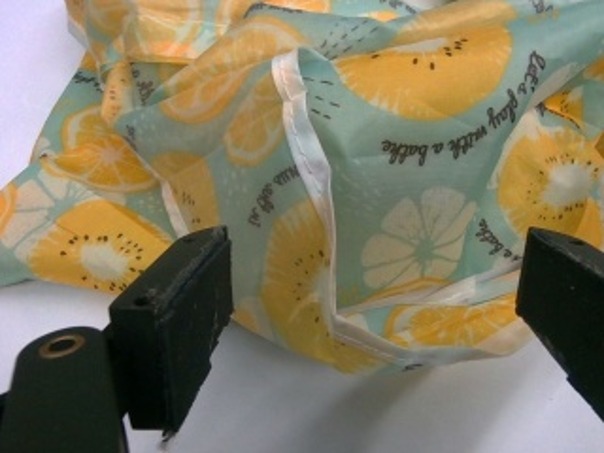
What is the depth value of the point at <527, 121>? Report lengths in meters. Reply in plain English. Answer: The point at <527, 121> is at a depth of 0.136 metres.
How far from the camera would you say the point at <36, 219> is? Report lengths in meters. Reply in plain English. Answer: The point at <36, 219> has a depth from the camera of 0.149 metres.
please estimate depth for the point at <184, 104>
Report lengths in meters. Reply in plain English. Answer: Relative to the camera, the point at <184, 104> sits at a depth of 0.124 metres.
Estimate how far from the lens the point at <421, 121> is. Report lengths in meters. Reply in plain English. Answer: The camera is separated from the point at <421, 121> by 0.104 metres.
